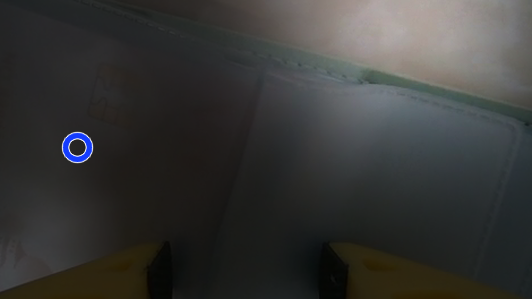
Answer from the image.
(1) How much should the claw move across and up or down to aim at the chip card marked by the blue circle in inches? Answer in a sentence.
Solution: Move 1.4 inches to the left and 1.0 inches up to align with the chip card marked by the blue circle.
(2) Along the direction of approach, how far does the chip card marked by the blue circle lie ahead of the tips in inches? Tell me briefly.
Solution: Approx. 0.3 inches.
